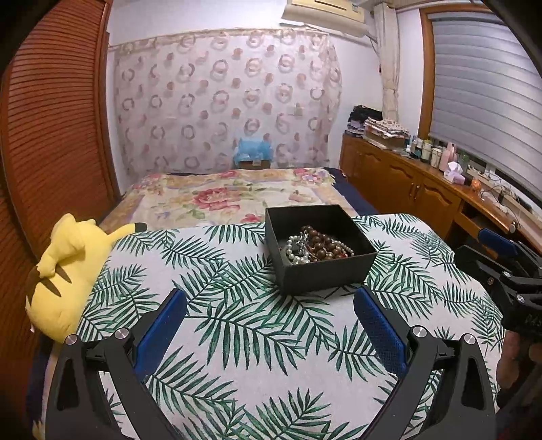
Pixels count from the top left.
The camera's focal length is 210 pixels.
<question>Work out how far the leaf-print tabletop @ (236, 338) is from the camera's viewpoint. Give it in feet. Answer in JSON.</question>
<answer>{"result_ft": 0.7}</answer>
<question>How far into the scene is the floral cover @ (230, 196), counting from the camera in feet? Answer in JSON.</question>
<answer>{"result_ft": 3.7}</answer>
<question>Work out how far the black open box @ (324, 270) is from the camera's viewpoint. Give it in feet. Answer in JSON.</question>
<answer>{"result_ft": 0.8}</answer>
